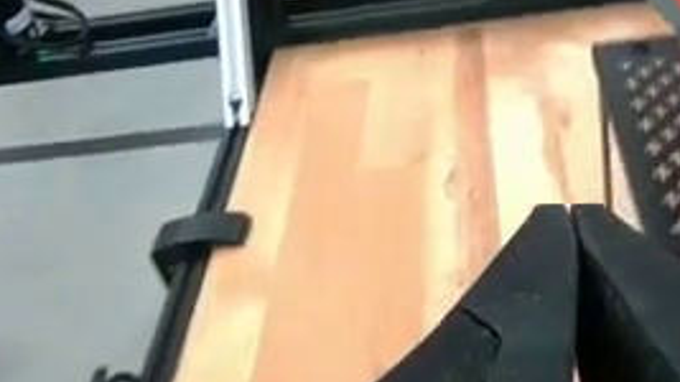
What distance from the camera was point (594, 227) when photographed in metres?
0.094

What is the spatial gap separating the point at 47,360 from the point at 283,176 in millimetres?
1353

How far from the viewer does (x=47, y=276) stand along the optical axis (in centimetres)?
200.3

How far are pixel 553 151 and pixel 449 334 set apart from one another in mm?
503

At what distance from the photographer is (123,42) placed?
2.571 feet

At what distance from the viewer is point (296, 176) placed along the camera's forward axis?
1.960ft

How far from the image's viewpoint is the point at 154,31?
0.789 m

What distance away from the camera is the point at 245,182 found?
1.987 ft

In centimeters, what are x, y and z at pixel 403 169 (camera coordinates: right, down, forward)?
(4.6, -1.5, 57.6)

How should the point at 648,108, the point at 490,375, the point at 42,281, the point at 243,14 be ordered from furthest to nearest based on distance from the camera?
1. the point at 42,281
2. the point at 243,14
3. the point at 648,108
4. the point at 490,375

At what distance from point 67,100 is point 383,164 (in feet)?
7.194

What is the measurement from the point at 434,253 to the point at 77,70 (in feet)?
1.413

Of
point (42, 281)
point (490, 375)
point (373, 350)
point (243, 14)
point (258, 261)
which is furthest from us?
point (42, 281)

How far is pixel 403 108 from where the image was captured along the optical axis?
2.065 ft

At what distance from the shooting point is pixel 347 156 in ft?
1.974

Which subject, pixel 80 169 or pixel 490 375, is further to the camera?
pixel 80 169

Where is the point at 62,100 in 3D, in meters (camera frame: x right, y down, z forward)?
(-0.805, -0.276, 2.606)

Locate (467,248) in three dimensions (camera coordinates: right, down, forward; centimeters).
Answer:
(7.9, 3.5, 50.5)

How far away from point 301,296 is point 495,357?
0.446m

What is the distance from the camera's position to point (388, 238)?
528mm

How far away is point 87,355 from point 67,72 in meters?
1.106

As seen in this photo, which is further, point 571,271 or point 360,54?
point 360,54

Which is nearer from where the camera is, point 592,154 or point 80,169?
point 592,154
